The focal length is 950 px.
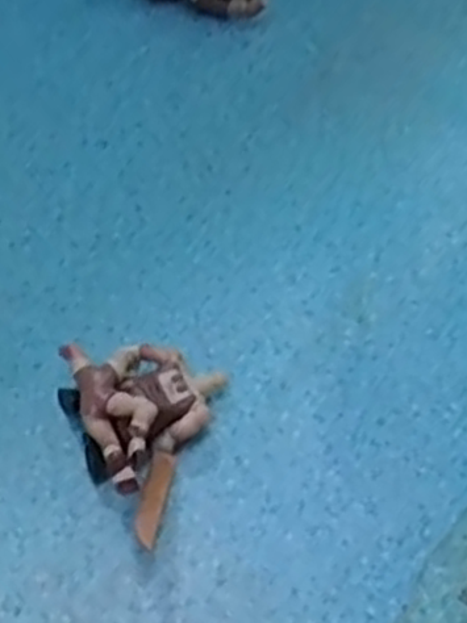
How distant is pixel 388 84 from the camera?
1.470 feet

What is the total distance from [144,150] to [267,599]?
0.668 feet

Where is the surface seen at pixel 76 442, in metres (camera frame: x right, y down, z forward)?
(-0.058, 0.049, 0.348)

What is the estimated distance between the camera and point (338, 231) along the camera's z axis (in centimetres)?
40.4

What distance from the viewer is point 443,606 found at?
1.089 feet

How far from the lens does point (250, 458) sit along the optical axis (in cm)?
35.6

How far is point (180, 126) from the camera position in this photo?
43.3cm

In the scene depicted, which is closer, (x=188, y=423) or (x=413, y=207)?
(x=188, y=423)

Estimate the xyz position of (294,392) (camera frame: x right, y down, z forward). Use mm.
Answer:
(23, 32, 370)

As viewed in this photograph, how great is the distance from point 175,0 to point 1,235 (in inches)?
5.92

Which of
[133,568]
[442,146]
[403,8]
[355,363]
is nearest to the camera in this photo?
[133,568]

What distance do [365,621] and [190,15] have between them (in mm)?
290

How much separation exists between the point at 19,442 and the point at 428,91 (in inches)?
9.63

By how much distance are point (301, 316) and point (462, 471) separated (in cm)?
8.7

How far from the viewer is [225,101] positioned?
1.462ft

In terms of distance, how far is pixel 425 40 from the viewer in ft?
1.522

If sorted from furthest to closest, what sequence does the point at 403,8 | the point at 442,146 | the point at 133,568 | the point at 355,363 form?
the point at 403,8 > the point at 442,146 > the point at 355,363 > the point at 133,568

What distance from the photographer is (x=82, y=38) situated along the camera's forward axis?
17.90 inches

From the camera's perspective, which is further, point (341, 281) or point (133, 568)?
point (341, 281)

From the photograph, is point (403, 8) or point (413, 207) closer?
point (413, 207)

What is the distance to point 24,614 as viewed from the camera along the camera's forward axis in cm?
31.7

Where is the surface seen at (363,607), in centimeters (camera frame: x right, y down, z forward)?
(4.5, 10.3, 33.0)

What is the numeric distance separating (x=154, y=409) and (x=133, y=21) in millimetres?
219
